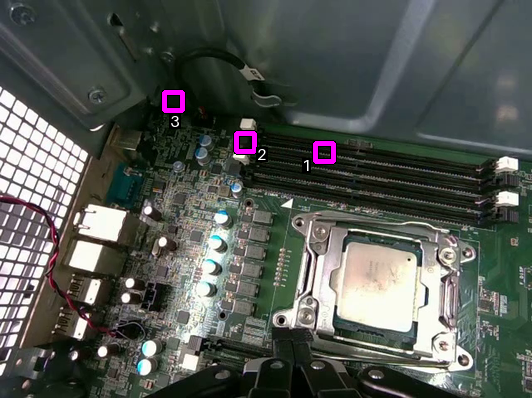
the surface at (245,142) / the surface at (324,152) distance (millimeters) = 50
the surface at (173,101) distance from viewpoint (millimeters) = 213
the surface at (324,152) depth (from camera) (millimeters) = 204
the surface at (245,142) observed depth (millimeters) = 193
